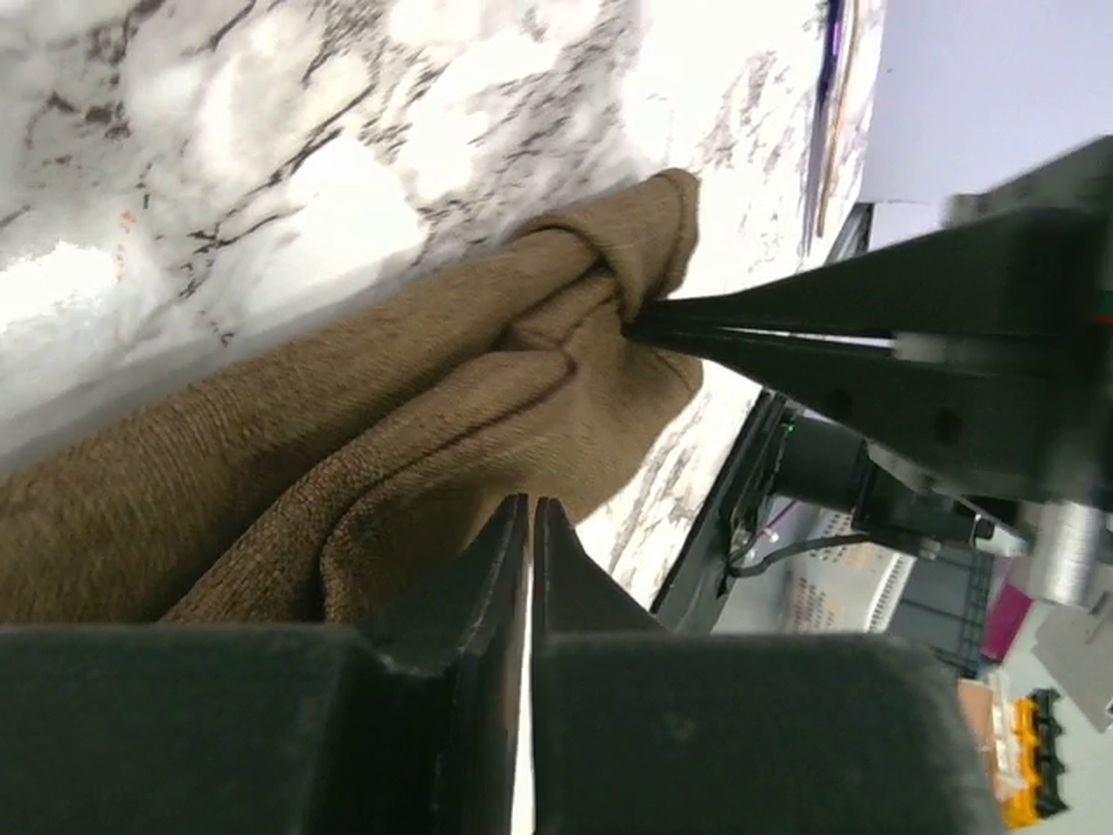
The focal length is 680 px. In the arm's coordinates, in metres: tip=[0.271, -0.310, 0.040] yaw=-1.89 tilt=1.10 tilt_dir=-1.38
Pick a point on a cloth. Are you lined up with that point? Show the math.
Cloth: pixel (296, 487)
Spot straight below the gripper: (436, 482)
Gap right in the image ≈ -0.045 m
Gap up in the image ≈ 0.023 m
Image right, in the arm's axes = (cos(yaw), sin(yaw)) = (cos(-1.89), sin(-1.89)) = (-0.314, -0.949)
Image up, in the arm's axes = (-sin(yaw), cos(yaw)) = (0.949, -0.314)
Move = gap right × image right + gap up × image up = -0.045 × (-0.314, -0.949) + 0.023 × (0.949, -0.314) = (0.036, 0.035) m
Goal = tip + move = (0.271, -0.310) + (0.036, 0.035) = (0.307, -0.275) m
Distance to move = √(0.036² + 0.035²) = 0.050 m
Lined up (within 0.02 m)? 0.050 ≥ 0.02, so no
